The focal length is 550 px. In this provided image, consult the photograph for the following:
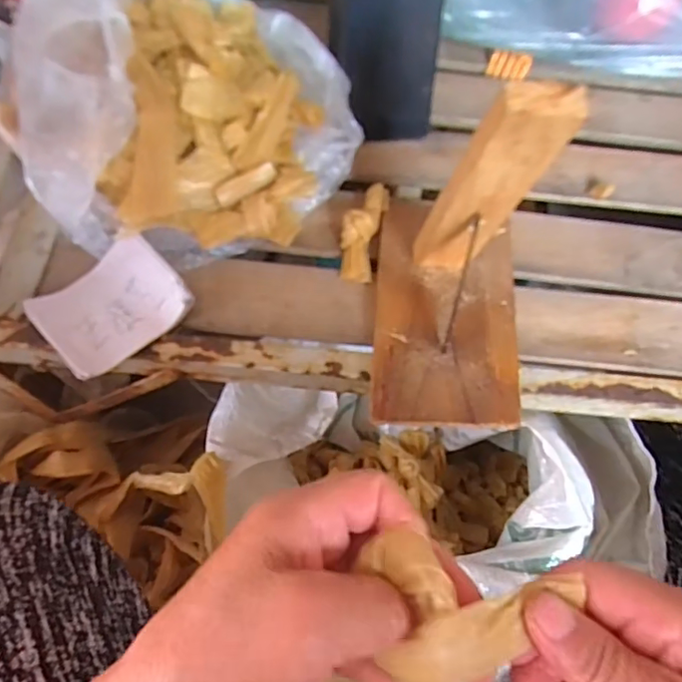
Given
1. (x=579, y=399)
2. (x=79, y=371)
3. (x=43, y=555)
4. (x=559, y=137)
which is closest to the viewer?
(x=559, y=137)

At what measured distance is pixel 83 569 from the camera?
1.118 ft

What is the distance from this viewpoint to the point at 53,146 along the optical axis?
36.9 centimetres

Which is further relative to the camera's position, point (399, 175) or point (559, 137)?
point (399, 175)

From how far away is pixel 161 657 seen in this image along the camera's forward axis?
0.17 metres

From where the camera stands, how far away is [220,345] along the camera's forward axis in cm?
39.1

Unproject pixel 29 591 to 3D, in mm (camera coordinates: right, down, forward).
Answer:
(-174, 140, 309)

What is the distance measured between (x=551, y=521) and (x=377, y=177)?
0.991 ft

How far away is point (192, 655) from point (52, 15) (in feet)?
1.28

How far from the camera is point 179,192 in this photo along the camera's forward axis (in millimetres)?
398

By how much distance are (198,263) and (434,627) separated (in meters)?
0.31

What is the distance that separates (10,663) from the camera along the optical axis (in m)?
0.29

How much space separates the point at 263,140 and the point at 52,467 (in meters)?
0.36

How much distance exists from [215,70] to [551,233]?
11.56 inches

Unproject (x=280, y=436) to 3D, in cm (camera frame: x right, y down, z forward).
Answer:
(-5.5, 8.6, 50.2)

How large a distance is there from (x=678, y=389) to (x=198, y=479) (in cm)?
36.3

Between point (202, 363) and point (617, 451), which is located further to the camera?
point (617, 451)

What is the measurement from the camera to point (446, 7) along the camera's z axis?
0.48 metres

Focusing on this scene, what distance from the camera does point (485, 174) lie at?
0.30 metres

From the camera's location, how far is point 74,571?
335mm

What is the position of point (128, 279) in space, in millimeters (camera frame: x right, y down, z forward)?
(-154, -44, 401)

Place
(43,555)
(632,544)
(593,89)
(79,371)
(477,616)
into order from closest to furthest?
(477,616) → (43,555) → (79,371) → (632,544) → (593,89)

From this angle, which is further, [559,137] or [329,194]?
[329,194]
